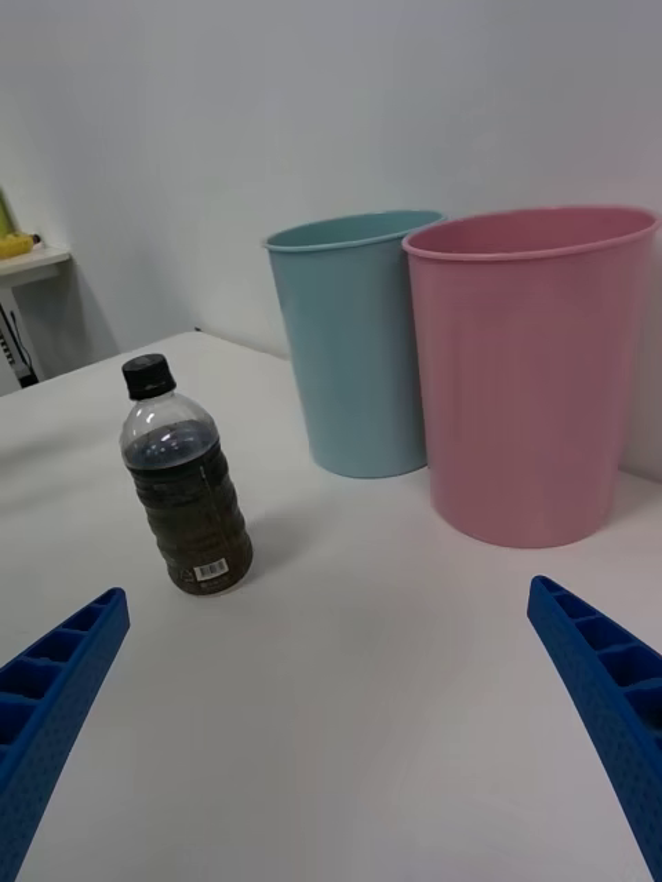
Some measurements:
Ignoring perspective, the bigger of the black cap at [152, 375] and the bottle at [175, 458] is the bottle.
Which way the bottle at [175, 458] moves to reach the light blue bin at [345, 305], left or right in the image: right.
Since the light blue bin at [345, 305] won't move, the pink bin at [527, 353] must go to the left in the image to meet it.
